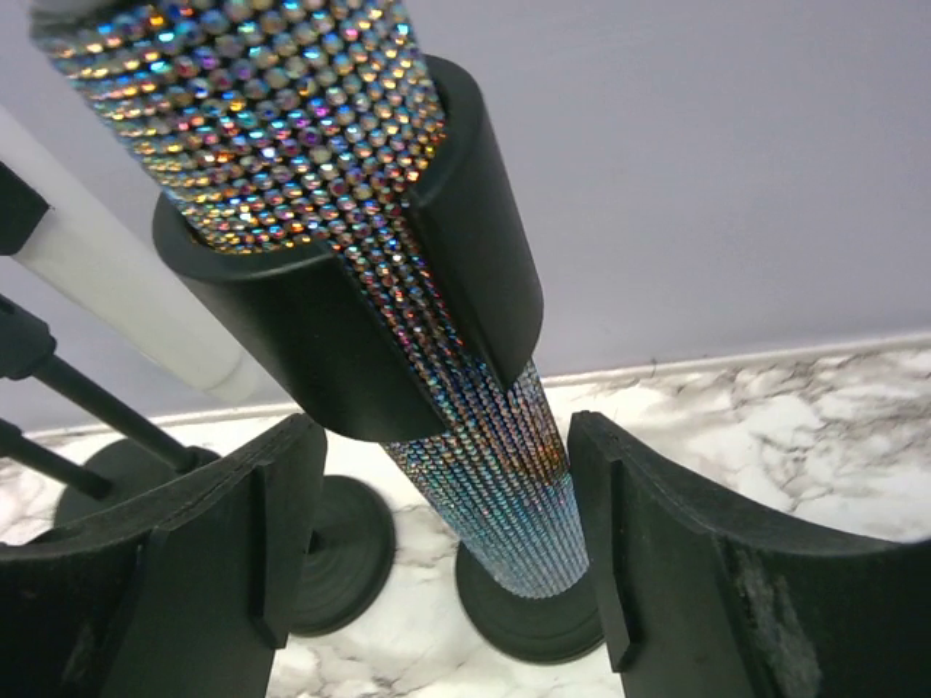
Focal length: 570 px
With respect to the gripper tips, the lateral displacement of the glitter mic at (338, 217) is 0.01 metres left.
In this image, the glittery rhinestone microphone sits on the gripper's left.
